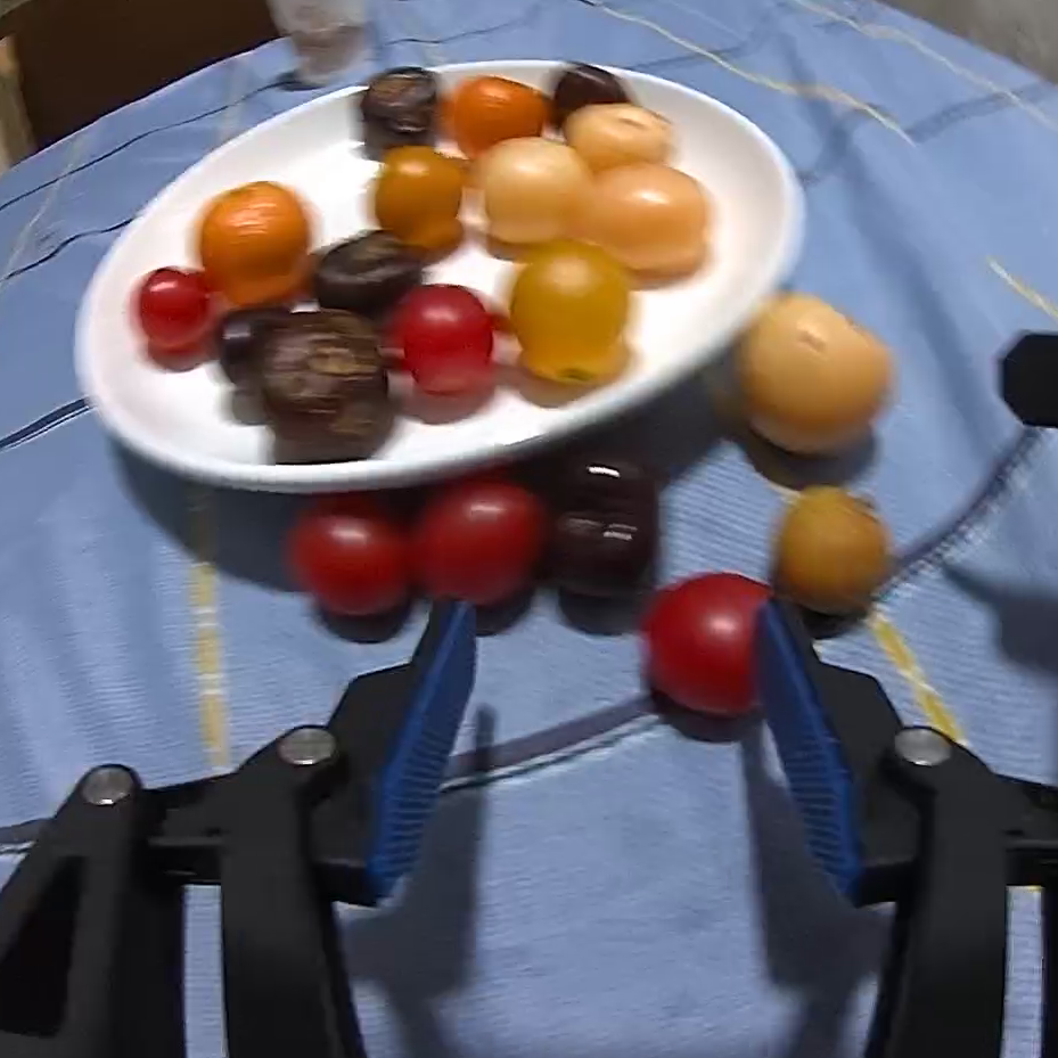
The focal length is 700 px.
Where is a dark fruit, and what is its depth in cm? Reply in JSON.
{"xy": [606, 523], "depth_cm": 14.6}
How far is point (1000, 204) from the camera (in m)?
0.273
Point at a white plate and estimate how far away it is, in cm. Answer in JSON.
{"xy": [167, 398], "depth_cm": 18.7}
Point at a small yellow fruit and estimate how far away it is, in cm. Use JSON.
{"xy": [834, 551], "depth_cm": 14.2}
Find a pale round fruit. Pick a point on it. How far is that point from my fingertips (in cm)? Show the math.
Where the fingertips would meet: at (610, 623), depth ≈ 13.1 cm
Pale round fruit: at (811, 375), depth ≈ 16.4 cm
Forward = object depth - fingertip depth = 16.4 - 13.1 = 3.3 cm
Right of the fingertips ≈ 4.8 cm
Down from the fingertips ≈ -5.1 cm
Total distance = sqrt(forward^2 + right^2 + down^2) = sqrt(3.3^2 + 4.8^2 + (-5.1)^2) = 7.7 cm
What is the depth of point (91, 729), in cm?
13.4
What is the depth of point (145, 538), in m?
0.175
